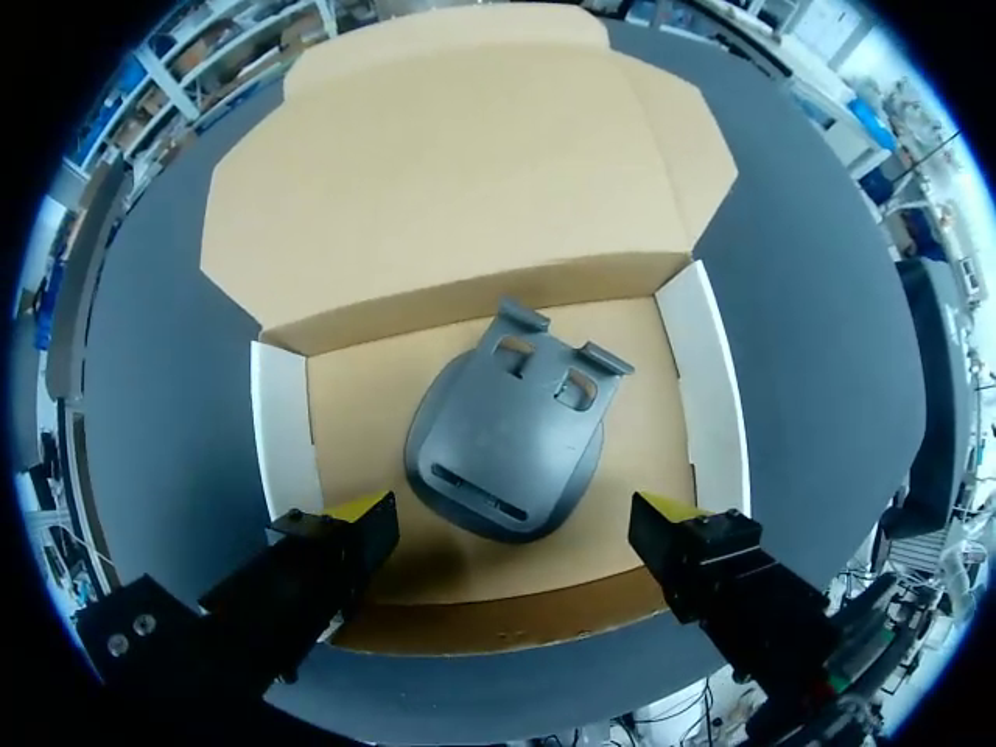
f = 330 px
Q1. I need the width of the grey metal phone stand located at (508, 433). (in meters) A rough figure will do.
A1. It's about 0.09 m across.

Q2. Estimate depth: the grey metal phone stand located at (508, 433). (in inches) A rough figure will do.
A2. 5 in.

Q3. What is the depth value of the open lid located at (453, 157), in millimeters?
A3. Depth: 109 mm.

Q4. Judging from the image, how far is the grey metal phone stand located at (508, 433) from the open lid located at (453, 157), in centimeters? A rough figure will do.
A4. I'd say 12 cm.

